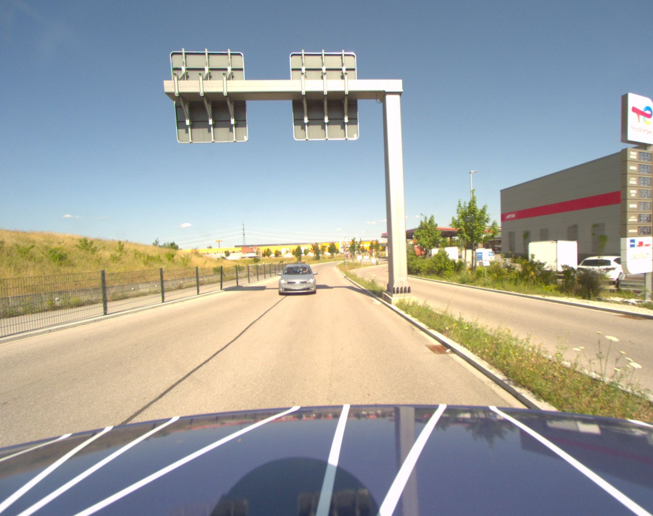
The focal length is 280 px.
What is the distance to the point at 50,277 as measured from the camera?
17046mm

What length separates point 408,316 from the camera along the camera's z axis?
24.3 feet

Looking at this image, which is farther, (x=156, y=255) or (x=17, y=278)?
(x=156, y=255)

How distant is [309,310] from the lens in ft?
31.8

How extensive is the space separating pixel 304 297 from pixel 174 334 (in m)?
6.86

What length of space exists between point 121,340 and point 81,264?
63.9ft

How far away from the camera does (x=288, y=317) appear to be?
8694 millimetres

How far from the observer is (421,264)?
893 inches

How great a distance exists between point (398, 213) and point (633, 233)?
6.97 meters

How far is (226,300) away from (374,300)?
6.59 metres

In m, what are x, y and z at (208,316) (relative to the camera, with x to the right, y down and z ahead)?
(-3.65, 1.86, 9.23)

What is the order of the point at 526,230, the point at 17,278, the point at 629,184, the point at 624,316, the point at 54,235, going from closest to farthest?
the point at 624,316
the point at 629,184
the point at 17,278
the point at 54,235
the point at 526,230

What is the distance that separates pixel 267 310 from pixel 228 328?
8.37 ft

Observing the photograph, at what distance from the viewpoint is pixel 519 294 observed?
35.2 feet

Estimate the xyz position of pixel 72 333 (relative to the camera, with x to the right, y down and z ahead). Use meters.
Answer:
(-6.29, 1.91, 7.61)

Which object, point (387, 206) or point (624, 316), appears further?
point (387, 206)

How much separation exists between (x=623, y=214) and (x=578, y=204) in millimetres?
22319

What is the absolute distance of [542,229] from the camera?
2870cm

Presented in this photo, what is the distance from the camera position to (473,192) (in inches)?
674

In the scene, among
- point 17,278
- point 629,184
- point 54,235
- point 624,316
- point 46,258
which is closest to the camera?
point 624,316

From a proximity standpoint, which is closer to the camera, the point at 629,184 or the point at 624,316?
the point at 624,316

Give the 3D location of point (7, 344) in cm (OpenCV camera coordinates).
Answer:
(-666, 183, 649)

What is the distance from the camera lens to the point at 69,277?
1839 centimetres
